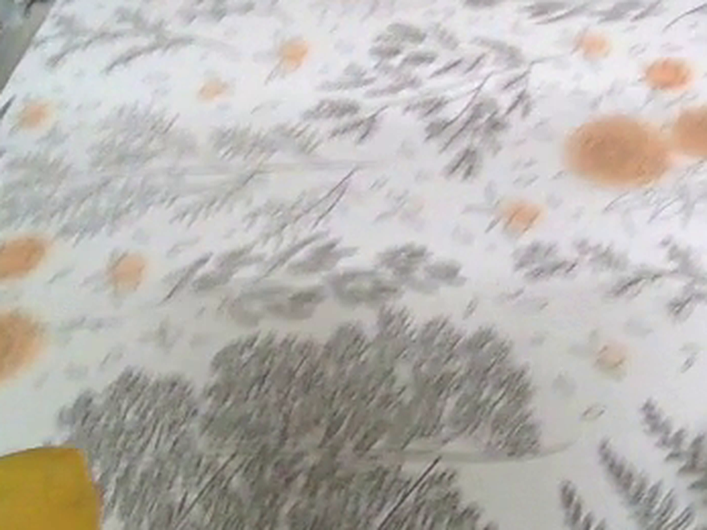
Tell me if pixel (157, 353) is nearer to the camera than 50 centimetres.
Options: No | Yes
Yes
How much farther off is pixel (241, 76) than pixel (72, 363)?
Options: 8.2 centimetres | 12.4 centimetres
8.2 centimetres
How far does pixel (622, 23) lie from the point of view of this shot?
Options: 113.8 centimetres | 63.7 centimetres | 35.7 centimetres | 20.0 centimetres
35.7 centimetres
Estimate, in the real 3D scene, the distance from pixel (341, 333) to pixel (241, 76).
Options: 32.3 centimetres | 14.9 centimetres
14.9 centimetres
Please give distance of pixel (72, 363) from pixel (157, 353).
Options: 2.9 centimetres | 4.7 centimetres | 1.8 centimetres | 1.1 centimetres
2.9 centimetres
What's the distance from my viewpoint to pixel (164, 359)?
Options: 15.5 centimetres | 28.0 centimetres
28.0 centimetres
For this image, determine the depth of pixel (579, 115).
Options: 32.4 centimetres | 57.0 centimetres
32.4 centimetres
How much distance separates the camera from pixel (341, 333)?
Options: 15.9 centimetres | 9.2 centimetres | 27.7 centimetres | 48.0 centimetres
27.7 centimetres
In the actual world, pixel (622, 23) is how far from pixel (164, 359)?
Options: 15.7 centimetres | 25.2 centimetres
25.2 centimetres
